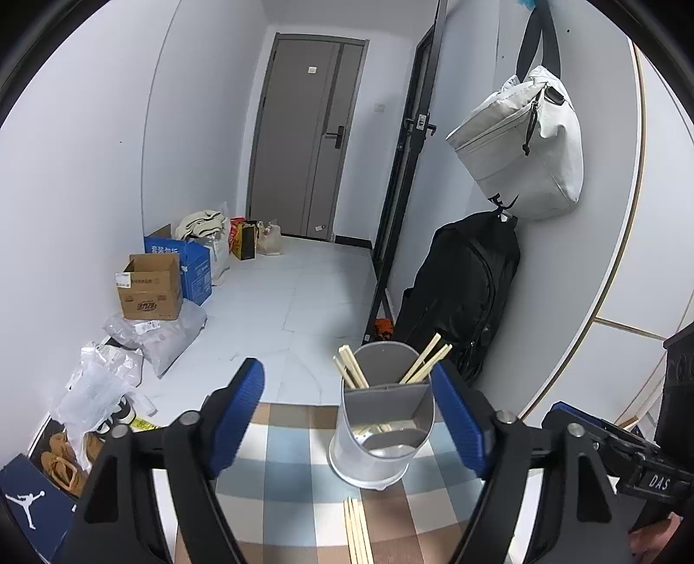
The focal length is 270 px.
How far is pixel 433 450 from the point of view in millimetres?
346

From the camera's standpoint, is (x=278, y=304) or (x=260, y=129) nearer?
(x=278, y=304)

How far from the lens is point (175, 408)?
0.698m

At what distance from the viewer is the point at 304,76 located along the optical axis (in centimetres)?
164.5

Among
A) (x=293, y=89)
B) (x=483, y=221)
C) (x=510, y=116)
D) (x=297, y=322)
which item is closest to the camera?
(x=510, y=116)

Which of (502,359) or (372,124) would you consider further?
(372,124)

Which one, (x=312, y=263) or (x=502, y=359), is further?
(x=312, y=263)

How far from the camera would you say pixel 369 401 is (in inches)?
11.09

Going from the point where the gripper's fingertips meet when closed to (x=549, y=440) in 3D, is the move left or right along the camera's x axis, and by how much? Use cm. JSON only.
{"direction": "right", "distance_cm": 7.1}

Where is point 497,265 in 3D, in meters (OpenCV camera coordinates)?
(0.266, -0.054, 0.418)

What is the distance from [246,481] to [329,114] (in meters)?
2.393

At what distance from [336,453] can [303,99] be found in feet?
7.868

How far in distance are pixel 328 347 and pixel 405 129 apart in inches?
69.43

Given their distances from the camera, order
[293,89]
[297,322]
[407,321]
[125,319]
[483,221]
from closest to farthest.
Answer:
1. [483,221]
2. [407,321]
3. [125,319]
4. [297,322]
5. [293,89]

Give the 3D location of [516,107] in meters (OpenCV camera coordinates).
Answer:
(0.213, -0.237, 0.221)

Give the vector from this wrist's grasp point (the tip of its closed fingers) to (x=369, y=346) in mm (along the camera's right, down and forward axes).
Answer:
(25, 21, 159)

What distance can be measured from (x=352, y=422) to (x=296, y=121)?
2.346 meters

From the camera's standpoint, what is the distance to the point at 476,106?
0.622 m

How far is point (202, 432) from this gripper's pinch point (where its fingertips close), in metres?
0.078

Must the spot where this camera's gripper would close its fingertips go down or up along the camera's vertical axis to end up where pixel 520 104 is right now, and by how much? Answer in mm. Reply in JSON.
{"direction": "up", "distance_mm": 276}

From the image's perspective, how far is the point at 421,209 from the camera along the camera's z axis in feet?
3.662

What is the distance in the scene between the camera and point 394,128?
6.379 feet

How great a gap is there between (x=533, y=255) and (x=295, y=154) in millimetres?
2214

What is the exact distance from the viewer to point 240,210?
2.329 metres

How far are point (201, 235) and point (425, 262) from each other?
1.116 meters

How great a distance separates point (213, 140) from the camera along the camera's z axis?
1.405 m

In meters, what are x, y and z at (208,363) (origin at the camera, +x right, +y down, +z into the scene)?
(-0.544, 0.264, 0.931)
